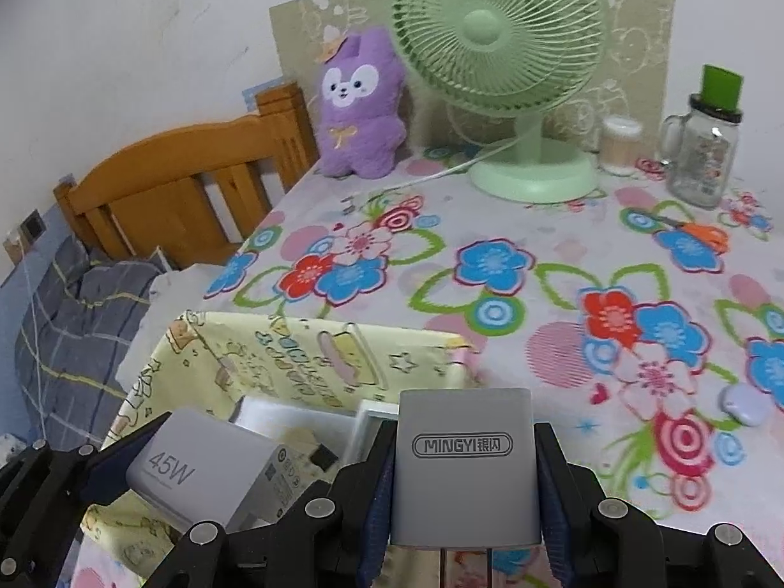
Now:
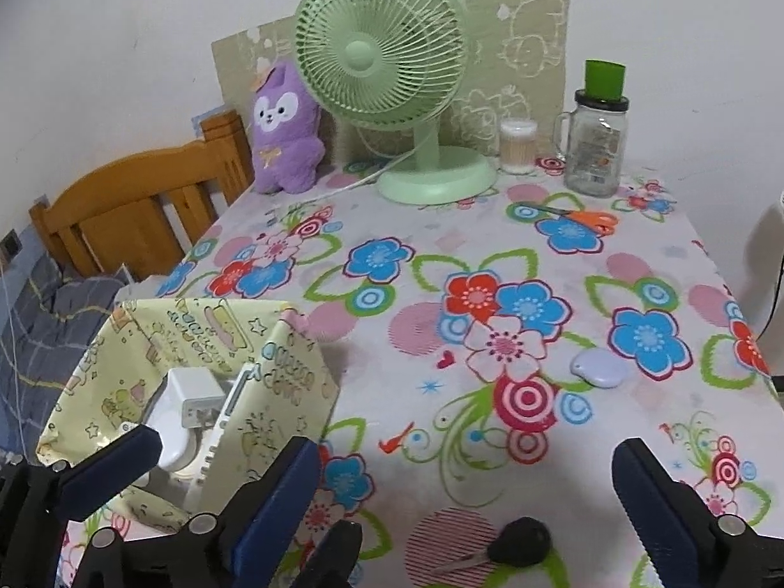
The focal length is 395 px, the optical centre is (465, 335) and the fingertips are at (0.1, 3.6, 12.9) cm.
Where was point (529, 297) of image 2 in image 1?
[668, 321]
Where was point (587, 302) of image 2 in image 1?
[721, 329]
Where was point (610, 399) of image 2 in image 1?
[755, 437]
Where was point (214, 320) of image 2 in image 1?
[332, 349]
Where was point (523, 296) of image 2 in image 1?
[662, 320]
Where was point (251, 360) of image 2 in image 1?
[379, 398]
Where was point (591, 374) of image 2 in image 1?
[740, 411]
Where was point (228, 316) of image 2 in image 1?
[357, 346]
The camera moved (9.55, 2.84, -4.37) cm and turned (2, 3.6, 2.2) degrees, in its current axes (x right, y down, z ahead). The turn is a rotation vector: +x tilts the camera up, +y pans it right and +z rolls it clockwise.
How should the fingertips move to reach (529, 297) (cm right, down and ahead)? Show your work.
Match in image 1: (668, 321)
Lens distortion: too large to triangulate
Estimated depth ~ 36.3 cm
Right of the camera = (x - centre x) * depth / focal length = (529 - 465) * 36.3 / 395 = 5.9 cm
Down from the camera = (y - centre y) * depth / focal length = (297 - 335) * 36.3 / 395 = -3.5 cm
From the fingertips = (right, down, depth) - fingertips = (5.9, -3.5, 36.3) - (0.1, 3.6, 12.9) = (5.8, -7.1, 23.4) cm
Would the fingertips close on that exact spot? no
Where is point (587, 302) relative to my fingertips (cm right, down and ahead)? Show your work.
Match in image 1: (721, 329)
Lens distortion: too large to triangulate
Estimated depth ~ 35.6 cm
Right of the camera ~ 11.5 cm
Down from the camera ~ -3.1 cm
From the fingertips = (right, down, depth) - fingertips = (11.5, -3.1, 35.6) - (0.1, 3.6, 12.9) = (11.4, -6.7, 22.7) cm
Would the fingertips close on that exact spot? no
